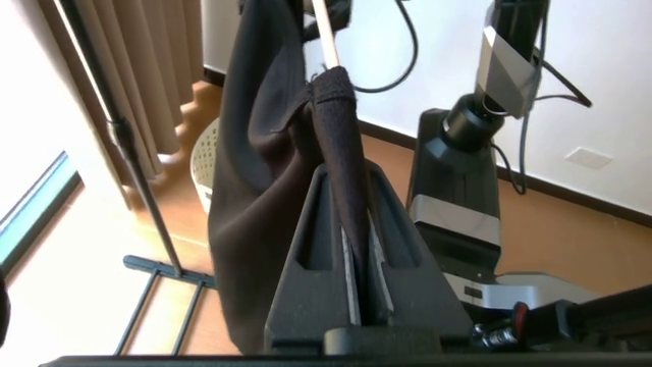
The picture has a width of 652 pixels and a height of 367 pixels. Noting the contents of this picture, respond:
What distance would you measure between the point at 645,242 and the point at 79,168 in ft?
9.040

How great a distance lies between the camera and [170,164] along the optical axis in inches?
57.28

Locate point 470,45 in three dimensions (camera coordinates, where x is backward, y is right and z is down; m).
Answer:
(-1.331, 0.597, -0.566)

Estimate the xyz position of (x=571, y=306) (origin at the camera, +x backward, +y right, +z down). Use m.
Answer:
(-0.337, 0.256, 0.125)

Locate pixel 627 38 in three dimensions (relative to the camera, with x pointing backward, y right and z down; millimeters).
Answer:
(-1196, 1109, -535)

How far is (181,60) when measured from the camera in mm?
1376

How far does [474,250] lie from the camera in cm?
50.7

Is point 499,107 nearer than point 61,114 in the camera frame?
Yes

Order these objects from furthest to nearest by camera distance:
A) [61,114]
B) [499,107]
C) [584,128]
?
[584,128], [61,114], [499,107]

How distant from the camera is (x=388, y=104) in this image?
5.384ft

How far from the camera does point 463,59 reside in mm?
1382

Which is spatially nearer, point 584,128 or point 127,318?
point 127,318

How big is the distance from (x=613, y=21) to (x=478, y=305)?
1.318 meters

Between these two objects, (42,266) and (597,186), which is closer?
(42,266)

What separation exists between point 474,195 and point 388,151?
1253 millimetres

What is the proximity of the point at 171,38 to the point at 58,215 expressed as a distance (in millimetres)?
791

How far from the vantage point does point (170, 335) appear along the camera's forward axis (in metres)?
1.098

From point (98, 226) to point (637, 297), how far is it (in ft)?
4.837

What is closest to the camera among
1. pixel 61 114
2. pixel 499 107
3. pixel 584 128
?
pixel 499 107

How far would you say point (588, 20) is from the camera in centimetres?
118.0

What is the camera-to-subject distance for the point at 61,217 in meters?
1.228

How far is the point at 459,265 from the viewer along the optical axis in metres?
0.503

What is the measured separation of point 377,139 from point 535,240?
0.963 metres
